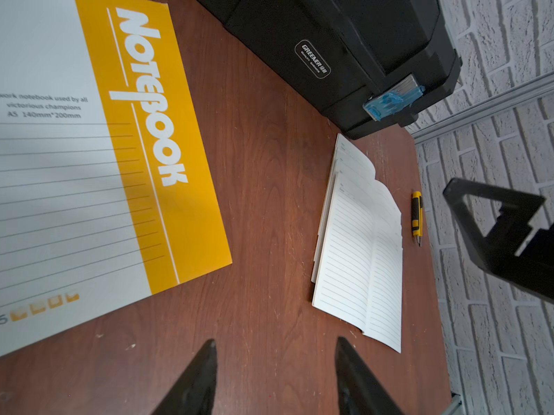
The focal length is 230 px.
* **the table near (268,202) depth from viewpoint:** 28 cm
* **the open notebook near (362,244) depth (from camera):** 39 cm
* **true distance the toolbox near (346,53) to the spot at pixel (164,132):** 23 cm
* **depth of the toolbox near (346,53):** 29 cm
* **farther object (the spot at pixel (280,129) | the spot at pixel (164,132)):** The spot at pixel (280,129)
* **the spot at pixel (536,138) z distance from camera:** 62 cm
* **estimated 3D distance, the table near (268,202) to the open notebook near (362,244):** 20 cm
